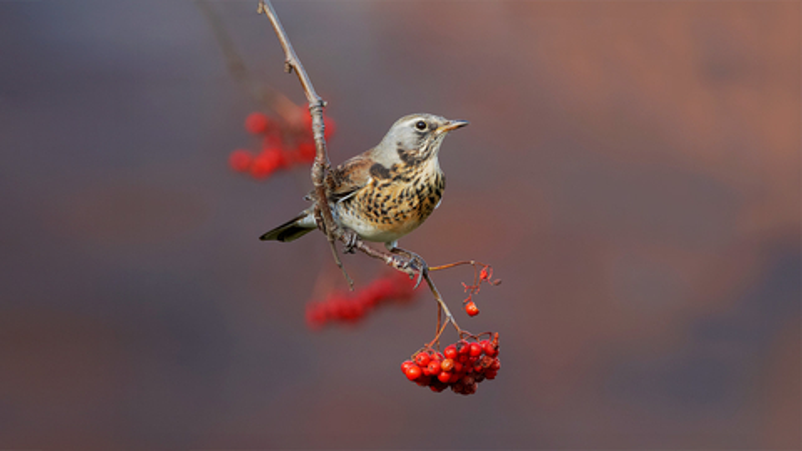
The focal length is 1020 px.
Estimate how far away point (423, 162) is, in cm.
91.6
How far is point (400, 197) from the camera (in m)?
0.922
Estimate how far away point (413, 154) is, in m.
0.914
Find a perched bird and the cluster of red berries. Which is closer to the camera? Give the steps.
Perched bird: pixel (385, 184), depth ≈ 93.1 cm
Cluster of red berries: pixel (360, 301), depth ≈ 110.9 cm
Depths: 93.1 < 110.9
Closer to the camera: perched bird
